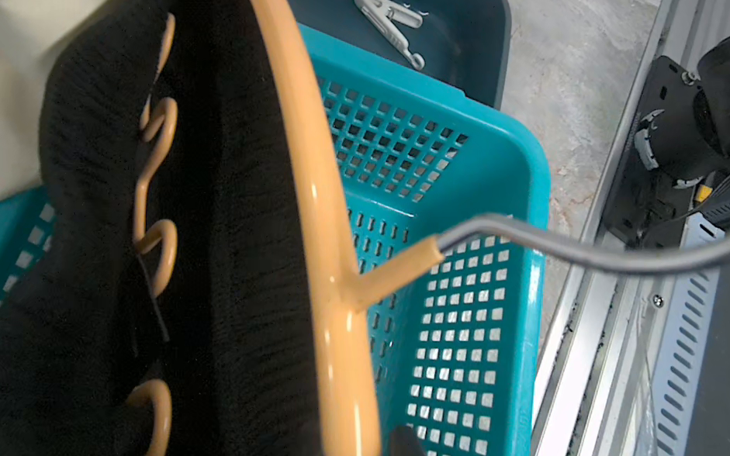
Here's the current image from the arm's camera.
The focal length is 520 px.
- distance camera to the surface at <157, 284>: 163 mm
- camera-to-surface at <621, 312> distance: 431 mm
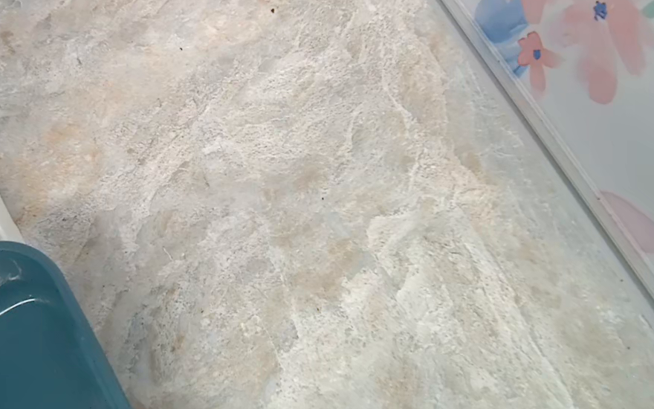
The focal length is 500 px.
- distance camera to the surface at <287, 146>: 395 mm
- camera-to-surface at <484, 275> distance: 376 mm
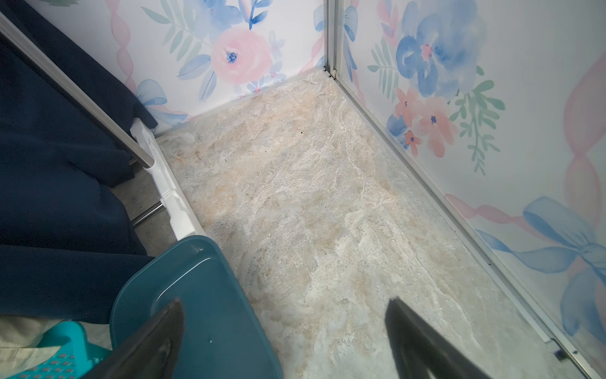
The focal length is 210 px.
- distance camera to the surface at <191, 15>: 430 mm
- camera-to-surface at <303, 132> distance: 479 mm
